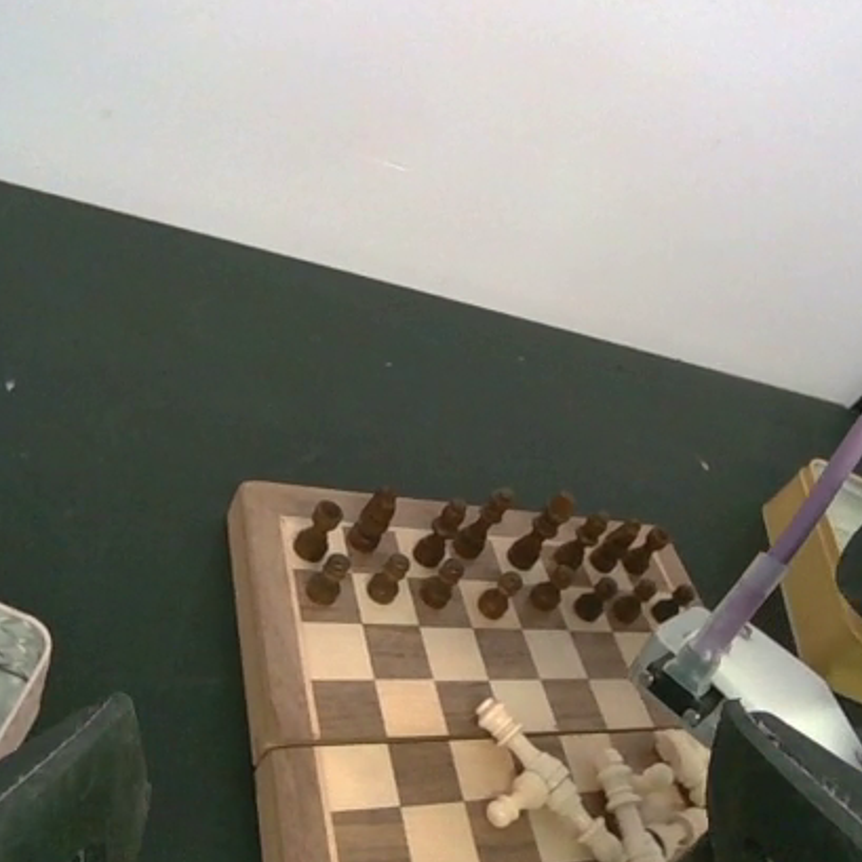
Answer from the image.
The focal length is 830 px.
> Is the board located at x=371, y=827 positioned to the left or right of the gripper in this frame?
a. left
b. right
a
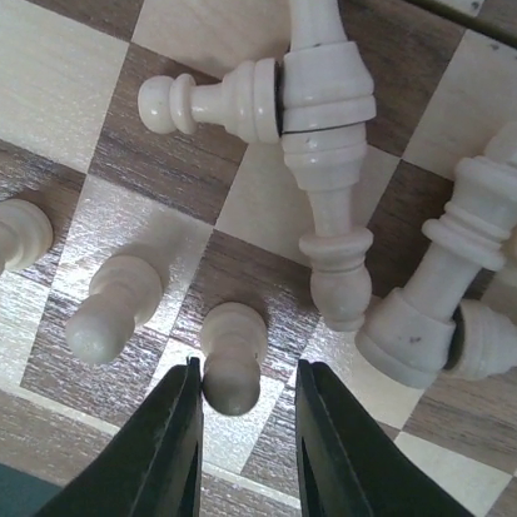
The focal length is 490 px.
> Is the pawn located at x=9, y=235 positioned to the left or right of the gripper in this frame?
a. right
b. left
b
